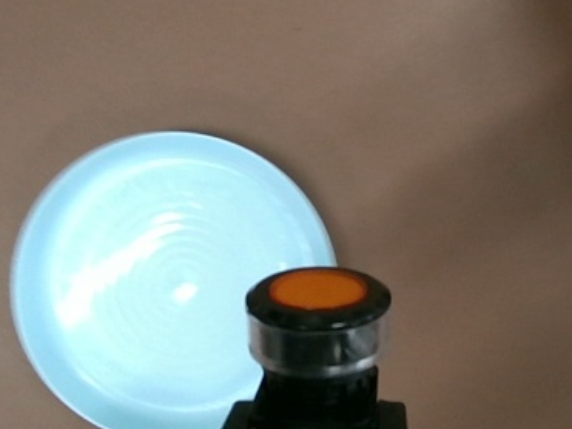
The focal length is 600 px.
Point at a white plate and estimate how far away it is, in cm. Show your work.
Location: (141, 253)
Endpoints: (74, 411), (238, 145)
Apparent size = √((238 - 74)² + (411 - 145)²) = 312 px
True size ≈ 18.3 cm
Depth = focal length × true size / apparent size = 600 × 18.3 / 312 = 35.2 cm
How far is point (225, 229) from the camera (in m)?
0.356
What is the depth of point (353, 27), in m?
0.364
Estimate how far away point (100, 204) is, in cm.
34.6
